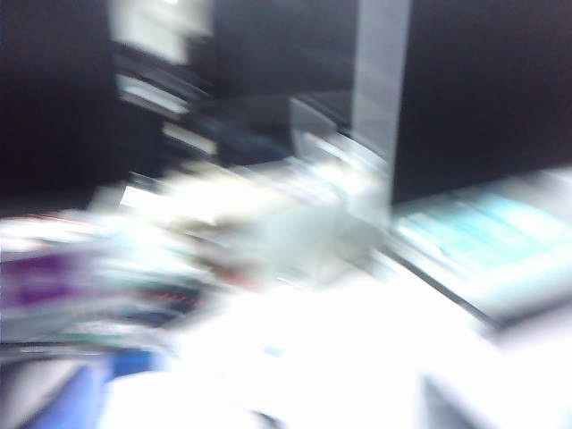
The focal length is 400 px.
In this picture, how far from the camera is the surface at (450, 43), in cm? 46.0
In this image, which is closer: the surface at (307, 74) or the surface at (477, 233)? surface at (477, 233)
Which has the larger depth value, the surface at (223, 230) or the surface at (447, 180)? surface at (223, 230)
What depth does the camera see the surface at (195, 81) at, in cm? 69.0
depth from camera for the surface at (255, 242)
Report lengths in cm. 65.4
